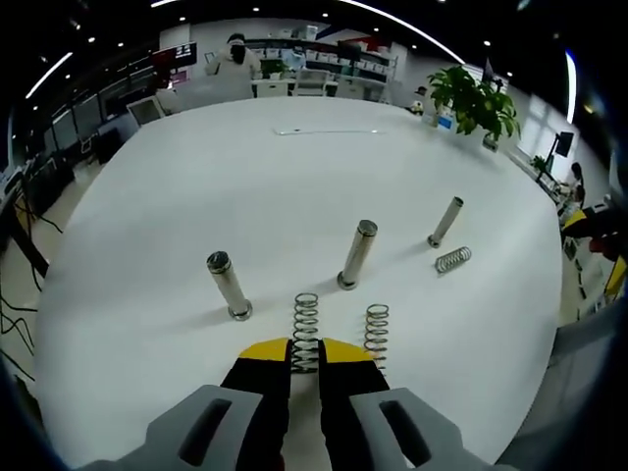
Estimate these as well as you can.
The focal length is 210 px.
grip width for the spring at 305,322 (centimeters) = 1.6
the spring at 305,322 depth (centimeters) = 13.3
